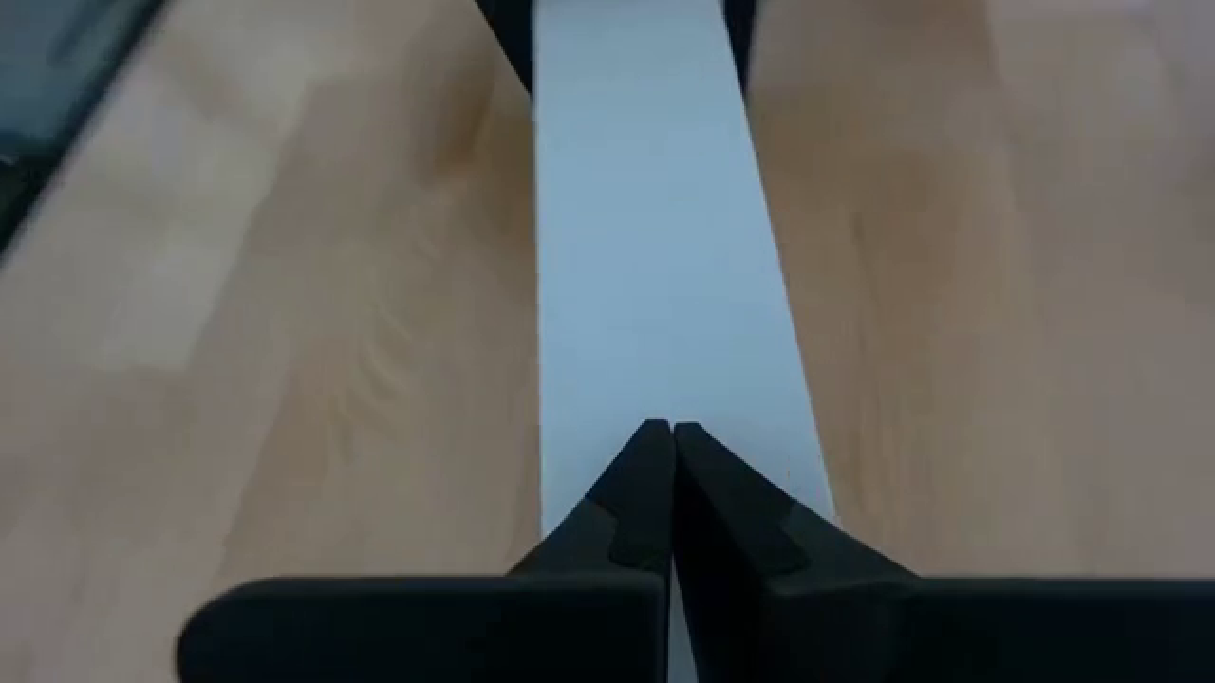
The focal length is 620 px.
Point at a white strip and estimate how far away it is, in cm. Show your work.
Location: (669, 342)
Endpoints: (538, 265), (777, 254)
Size in the image = sqrt((777 - 538)^2 + (265 - 254)^2) = 239 px
Physical size: about 4.6 cm
Depth = focal length * physical size / size in the image = 620 * 4.6 / 239 = 11.9 cm
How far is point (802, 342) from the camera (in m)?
0.135
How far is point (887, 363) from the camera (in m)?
0.129
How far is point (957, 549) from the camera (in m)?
0.116
